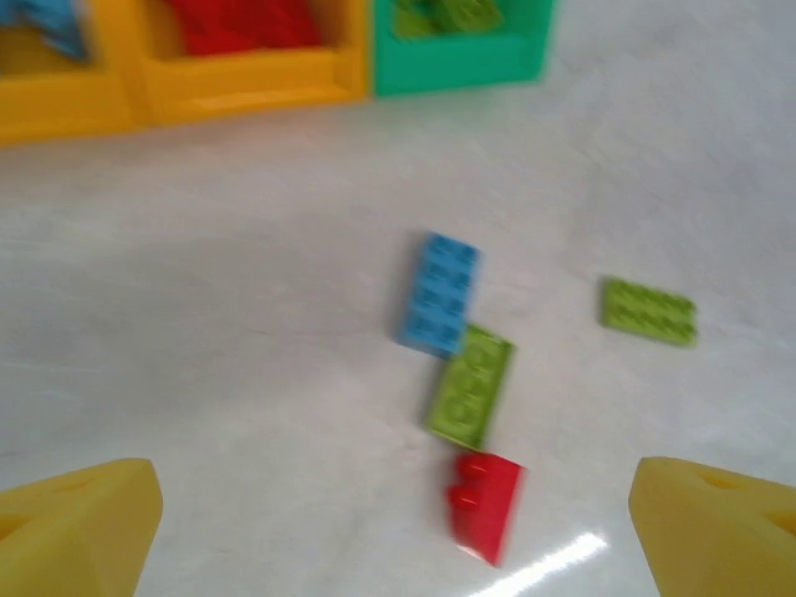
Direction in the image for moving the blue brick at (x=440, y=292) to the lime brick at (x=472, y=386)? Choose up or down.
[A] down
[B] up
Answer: A
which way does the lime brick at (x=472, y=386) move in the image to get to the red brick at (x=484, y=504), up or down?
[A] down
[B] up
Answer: A
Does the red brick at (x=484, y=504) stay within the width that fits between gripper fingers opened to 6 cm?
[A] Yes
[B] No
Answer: A
